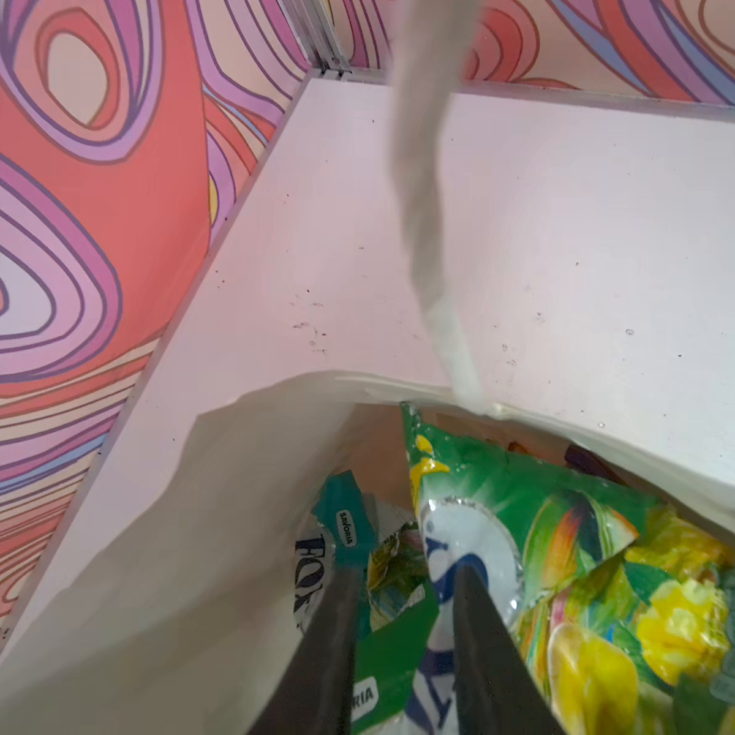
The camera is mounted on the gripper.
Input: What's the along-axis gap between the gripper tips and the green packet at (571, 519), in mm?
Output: 27 mm
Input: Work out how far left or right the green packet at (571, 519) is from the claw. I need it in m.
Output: right 0.052 m
